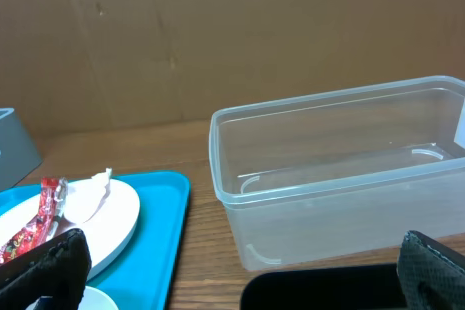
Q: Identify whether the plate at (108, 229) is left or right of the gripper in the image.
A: It's left for the plate at (108, 229).
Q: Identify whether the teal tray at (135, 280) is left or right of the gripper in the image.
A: It's left for the teal tray at (135, 280).
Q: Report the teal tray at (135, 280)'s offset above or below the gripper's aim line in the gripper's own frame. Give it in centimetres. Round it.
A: Move 19 centimetres down.
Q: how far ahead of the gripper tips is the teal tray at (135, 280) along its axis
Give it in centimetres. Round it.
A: 15 centimetres ahead.
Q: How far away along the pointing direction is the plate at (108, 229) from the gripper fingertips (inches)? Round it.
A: About 9 inches.
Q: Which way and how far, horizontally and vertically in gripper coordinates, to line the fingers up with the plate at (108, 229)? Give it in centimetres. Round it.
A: The gripper should go 16 centimetres left and 19 centimetres down.
